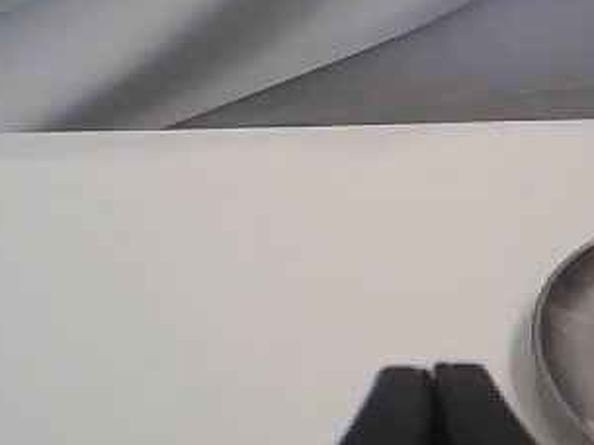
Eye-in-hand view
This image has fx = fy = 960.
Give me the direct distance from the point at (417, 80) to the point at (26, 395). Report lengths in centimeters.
They're about 60.4 centimeters apart.
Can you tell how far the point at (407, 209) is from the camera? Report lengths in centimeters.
56.6 centimeters or so.
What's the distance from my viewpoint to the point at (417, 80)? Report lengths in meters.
Approximately 0.956 meters.
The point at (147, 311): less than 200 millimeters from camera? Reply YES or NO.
NO
